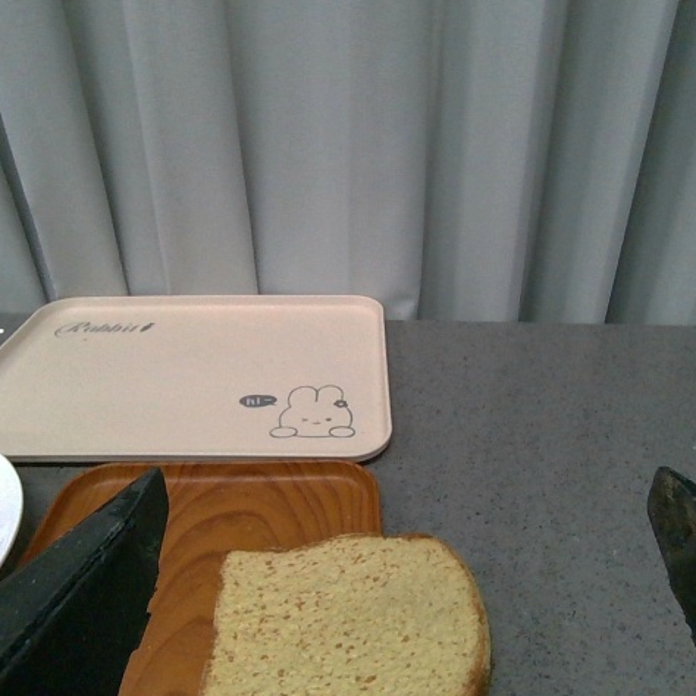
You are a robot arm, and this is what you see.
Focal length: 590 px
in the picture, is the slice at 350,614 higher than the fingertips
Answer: no
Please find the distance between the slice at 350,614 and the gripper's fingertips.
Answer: roughly 23.2 centimeters
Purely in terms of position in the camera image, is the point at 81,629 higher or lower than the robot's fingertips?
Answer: lower
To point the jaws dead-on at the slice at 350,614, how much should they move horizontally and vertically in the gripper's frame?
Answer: 0.8 centimeters to the left, 20.0 centimeters down
